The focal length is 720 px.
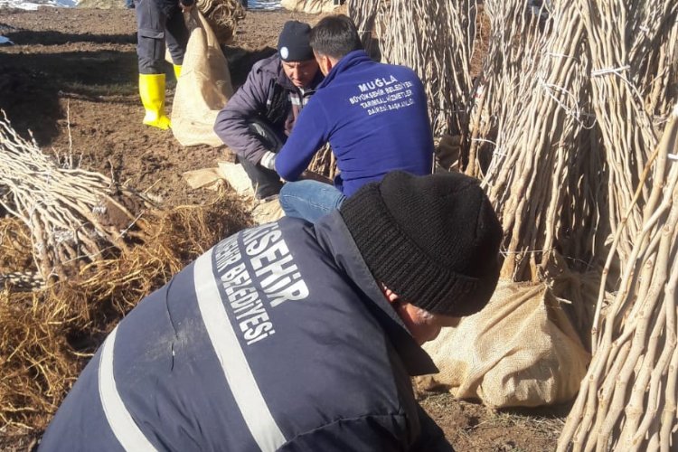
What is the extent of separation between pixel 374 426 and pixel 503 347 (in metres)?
1.51

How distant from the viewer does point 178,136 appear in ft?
15.8

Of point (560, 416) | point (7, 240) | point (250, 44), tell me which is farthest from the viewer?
point (250, 44)

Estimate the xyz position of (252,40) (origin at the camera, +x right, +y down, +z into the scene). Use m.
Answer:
(-0.93, -2.00, 7.76)

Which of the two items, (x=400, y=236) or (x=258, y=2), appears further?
(x=258, y=2)

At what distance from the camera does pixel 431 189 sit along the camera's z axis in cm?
114

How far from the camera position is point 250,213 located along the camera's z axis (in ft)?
11.6

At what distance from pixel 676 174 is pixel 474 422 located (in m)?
1.33

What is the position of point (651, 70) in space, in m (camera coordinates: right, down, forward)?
(1.44, -0.71, 3.32)

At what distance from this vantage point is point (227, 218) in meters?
3.28

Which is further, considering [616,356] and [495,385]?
[495,385]

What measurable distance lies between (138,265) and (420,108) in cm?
128

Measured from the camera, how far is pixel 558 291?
2.73 metres

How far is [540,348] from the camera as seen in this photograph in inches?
96.3

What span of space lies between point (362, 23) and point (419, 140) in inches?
69.9

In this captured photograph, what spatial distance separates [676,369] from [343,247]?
0.85m

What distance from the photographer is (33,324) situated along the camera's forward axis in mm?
2570

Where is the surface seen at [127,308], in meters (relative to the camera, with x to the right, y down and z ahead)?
(-0.84, 0.33, 2.86)

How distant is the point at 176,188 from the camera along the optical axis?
4164mm

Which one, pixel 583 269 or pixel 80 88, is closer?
pixel 583 269

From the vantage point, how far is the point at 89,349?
2707 mm

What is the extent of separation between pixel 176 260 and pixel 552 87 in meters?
1.59

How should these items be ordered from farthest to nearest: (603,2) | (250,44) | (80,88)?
(250,44) → (80,88) → (603,2)
